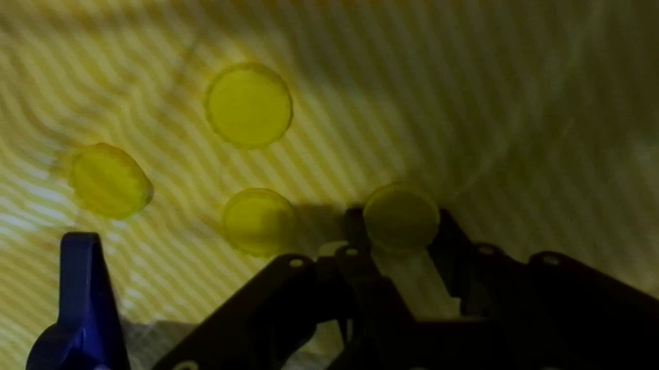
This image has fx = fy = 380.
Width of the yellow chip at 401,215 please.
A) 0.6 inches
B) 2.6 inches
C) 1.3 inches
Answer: C
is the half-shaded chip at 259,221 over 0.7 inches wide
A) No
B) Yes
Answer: B
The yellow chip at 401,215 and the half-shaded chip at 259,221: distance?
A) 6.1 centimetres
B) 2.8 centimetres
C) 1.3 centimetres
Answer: A
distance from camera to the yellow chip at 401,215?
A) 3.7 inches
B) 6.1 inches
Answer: B
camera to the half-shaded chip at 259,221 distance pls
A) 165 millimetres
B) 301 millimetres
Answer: A
